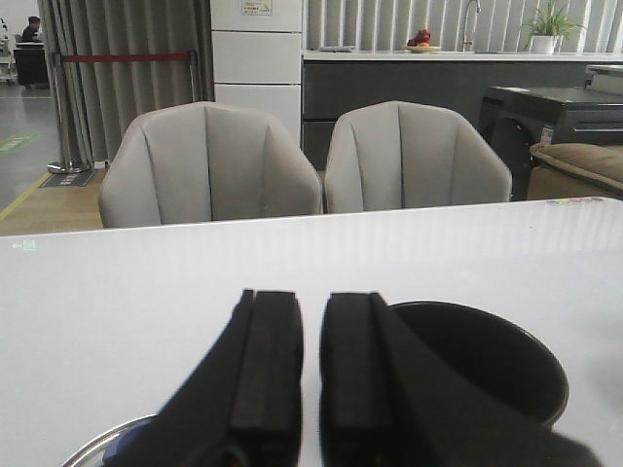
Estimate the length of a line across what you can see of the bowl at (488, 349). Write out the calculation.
True span ≈ 14.7 cm
Opposite edges: (416, 301), (566, 401)
Span in the image = √((566 − 416)² + (401 − 301)²) = 180 px
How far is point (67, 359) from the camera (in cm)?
51.7
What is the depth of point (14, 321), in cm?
58.0
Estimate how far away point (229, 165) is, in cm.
113.6
